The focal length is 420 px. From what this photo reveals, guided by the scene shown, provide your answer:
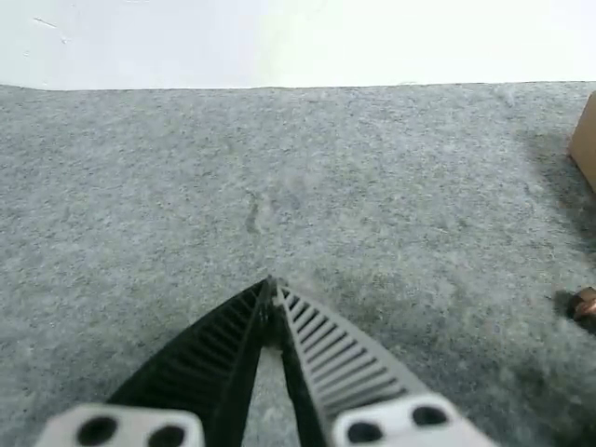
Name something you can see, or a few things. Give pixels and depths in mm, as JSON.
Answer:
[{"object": "box", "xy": [587, 140], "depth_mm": 308}]

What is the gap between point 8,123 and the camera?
45.2 centimetres

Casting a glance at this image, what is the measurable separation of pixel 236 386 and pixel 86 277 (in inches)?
8.96

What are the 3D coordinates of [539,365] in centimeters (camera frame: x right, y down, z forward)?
(12.0, 7.0, 20.9)

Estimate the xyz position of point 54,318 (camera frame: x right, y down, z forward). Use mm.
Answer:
(-148, 57, 256)

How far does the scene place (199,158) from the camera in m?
0.37

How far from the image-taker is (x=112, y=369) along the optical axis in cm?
22.7

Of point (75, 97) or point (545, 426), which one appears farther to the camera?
point (75, 97)

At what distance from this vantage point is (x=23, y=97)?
49.7 centimetres

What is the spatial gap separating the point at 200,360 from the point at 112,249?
23.2 cm

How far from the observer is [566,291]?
0.786 feet

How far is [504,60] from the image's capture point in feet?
1.36

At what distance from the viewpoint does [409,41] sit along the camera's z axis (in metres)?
0.41

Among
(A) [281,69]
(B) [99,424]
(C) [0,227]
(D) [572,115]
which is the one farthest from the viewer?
(A) [281,69]

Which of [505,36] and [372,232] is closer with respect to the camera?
[372,232]

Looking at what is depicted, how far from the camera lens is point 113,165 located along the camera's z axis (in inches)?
14.84

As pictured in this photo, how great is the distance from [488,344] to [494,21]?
12.41 inches

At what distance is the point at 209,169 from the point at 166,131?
3.45 inches
